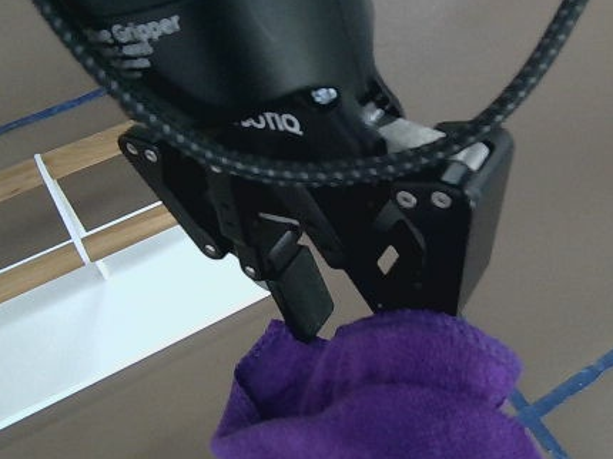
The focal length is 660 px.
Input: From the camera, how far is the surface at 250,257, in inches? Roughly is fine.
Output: The surface at 250,257 sits about 8 in away.
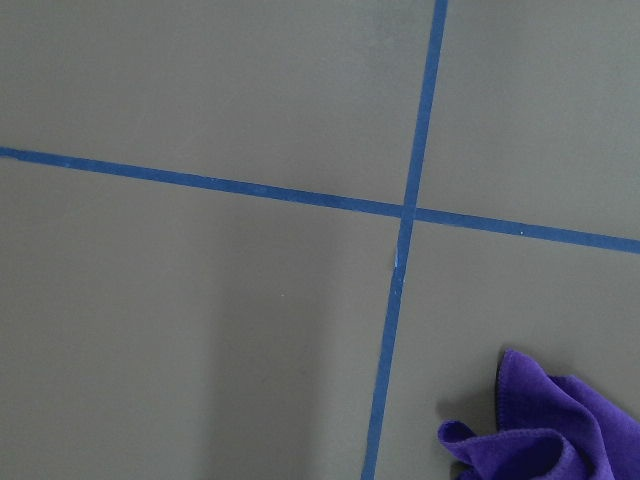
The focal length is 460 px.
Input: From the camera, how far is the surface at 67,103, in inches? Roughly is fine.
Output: The surface at 67,103 sits about 15 in away.
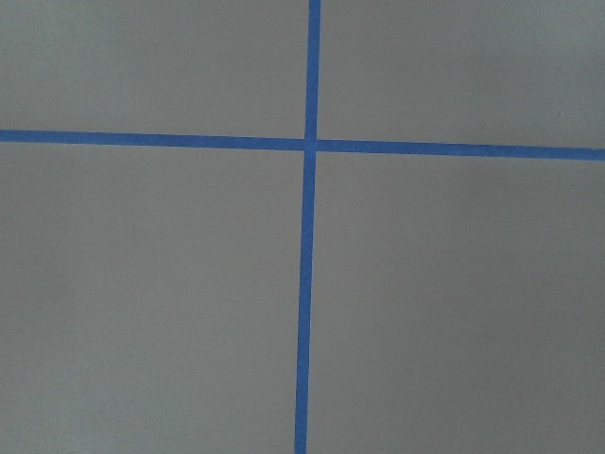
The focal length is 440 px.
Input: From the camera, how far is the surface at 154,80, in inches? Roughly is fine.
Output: The surface at 154,80 sits about 14 in away.
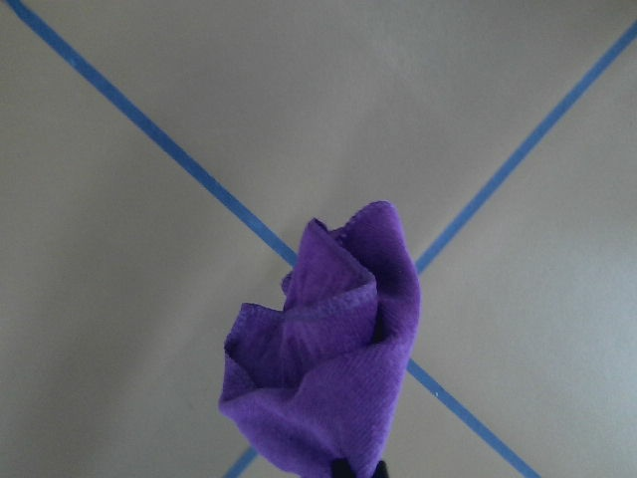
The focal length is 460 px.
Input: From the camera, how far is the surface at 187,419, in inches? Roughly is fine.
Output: The surface at 187,419 sits about 14 in away.
